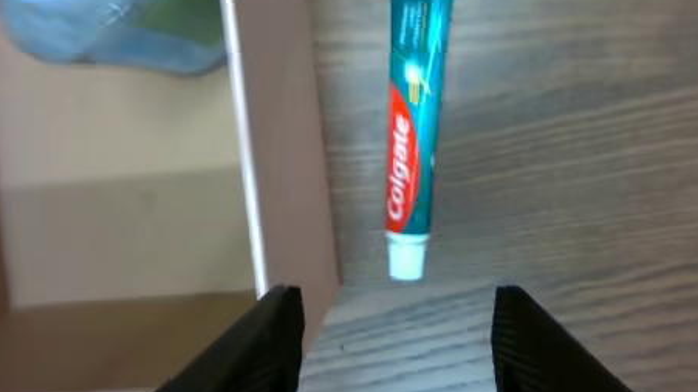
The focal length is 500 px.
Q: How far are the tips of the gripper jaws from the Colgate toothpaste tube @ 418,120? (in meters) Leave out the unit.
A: 0.15
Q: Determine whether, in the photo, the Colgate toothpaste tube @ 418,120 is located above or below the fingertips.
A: above
